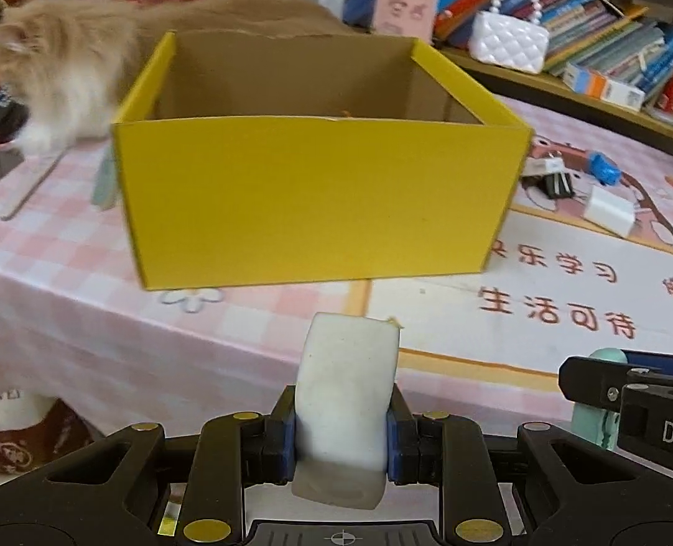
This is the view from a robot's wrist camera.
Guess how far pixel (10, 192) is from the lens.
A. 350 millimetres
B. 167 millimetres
A.
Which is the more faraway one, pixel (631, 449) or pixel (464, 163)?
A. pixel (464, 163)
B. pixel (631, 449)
A.
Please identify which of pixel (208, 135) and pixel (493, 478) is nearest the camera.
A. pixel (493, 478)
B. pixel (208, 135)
A.
